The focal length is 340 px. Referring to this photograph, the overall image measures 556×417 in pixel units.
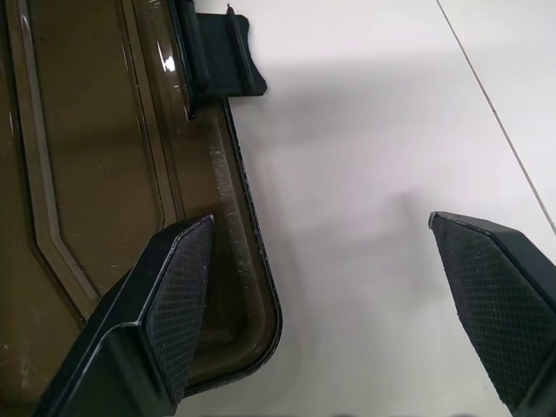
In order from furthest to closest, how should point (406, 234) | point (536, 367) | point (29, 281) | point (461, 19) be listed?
point (461, 19), point (406, 234), point (29, 281), point (536, 367)

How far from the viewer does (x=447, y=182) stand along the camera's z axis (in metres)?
0.136

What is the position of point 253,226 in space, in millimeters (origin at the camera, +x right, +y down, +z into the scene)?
(-6, 6, 104)

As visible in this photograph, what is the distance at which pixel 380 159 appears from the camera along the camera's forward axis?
13.0 cm

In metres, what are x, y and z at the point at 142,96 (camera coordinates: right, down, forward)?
(-0.043, -0.036, 0.110)

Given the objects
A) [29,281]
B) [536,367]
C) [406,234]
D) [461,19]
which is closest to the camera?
[536,367]

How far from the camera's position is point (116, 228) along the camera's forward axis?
0.315ft

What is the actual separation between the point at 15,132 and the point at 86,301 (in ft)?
0.173

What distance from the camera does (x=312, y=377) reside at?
97 mm

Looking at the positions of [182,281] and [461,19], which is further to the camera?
[461,19]

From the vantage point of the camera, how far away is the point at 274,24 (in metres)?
0.135

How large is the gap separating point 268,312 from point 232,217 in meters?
0.030

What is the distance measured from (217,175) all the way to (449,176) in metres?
0.093

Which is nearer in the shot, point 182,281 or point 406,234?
point 182,281

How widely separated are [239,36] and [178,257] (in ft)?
0.301

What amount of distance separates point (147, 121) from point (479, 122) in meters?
0.141

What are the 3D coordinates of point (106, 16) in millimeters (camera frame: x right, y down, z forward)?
(-57, -65, 115)

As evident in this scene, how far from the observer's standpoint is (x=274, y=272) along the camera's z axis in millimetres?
104

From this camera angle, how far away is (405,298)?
0.376 ft

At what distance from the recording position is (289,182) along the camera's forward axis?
0.379 ft

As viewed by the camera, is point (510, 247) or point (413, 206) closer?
point (510, 247)

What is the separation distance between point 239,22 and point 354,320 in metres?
0.114

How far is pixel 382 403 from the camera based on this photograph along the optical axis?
10.2cm
